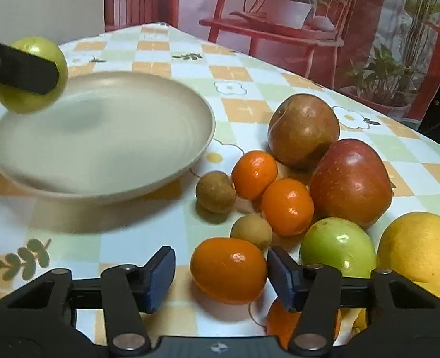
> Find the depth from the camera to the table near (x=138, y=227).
Close to 20 centimetres.
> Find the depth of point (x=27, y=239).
Close to 17 centimetres.
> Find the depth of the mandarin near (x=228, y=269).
Close to 14 centimetres.
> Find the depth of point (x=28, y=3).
Close to 90 centimetres.
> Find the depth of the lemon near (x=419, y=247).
Close to 15 centimetres.
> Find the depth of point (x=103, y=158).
Close to 24 centimetres.
